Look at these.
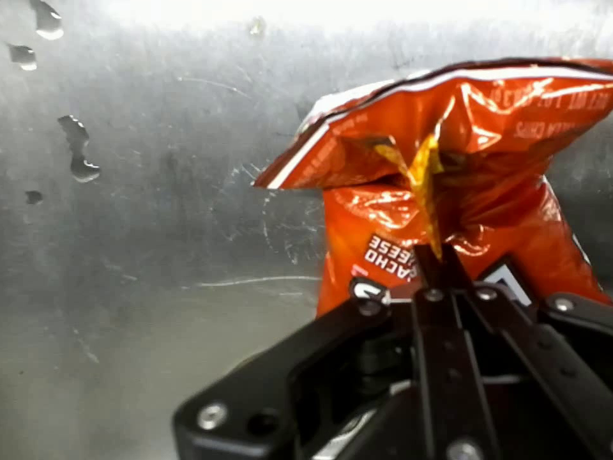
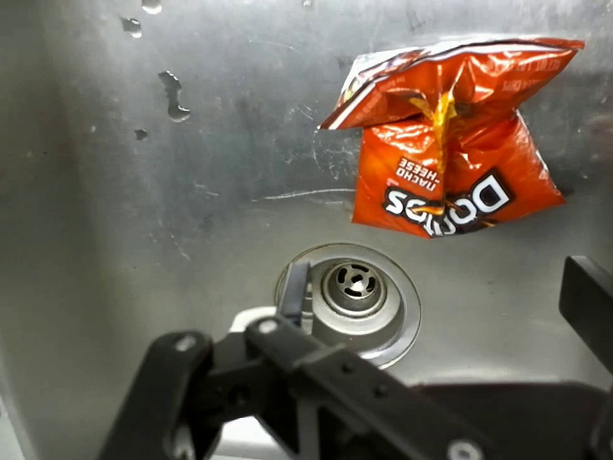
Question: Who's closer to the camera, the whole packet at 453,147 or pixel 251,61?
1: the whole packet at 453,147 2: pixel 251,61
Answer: 1

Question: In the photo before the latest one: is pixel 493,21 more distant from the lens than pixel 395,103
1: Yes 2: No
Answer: 1

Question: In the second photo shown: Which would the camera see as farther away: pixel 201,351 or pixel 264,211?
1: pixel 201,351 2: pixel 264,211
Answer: 2

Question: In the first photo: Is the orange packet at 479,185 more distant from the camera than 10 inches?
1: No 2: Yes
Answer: 1

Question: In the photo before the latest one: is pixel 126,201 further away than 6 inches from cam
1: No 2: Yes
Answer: 2

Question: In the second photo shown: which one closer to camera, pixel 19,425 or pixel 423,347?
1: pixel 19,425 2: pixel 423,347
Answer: 1

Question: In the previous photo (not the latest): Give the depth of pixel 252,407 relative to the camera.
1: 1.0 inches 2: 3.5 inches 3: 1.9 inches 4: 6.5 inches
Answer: 2

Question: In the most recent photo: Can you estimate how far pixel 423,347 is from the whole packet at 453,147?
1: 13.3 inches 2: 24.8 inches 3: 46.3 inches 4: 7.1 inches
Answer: 4

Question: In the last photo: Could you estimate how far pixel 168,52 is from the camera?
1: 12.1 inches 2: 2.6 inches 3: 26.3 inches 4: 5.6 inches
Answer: 1

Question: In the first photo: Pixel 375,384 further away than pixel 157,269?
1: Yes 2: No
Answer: 2

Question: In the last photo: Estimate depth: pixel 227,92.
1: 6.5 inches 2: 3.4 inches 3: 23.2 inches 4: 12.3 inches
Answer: 4

